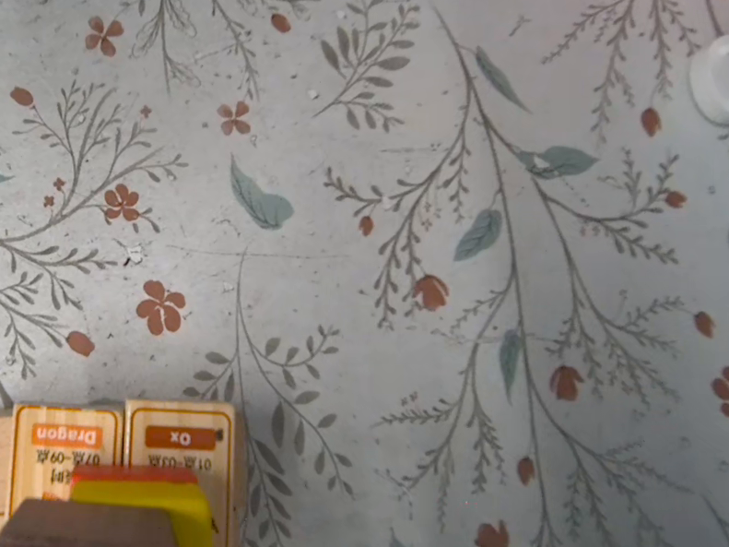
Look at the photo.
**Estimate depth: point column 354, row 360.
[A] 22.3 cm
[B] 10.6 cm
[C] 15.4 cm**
A

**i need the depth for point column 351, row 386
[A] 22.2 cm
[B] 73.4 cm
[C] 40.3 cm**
A

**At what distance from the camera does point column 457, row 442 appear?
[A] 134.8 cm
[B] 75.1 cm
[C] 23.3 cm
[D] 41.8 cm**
C

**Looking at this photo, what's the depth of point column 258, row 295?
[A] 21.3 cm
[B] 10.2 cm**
A

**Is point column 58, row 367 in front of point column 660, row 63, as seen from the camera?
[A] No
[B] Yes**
B

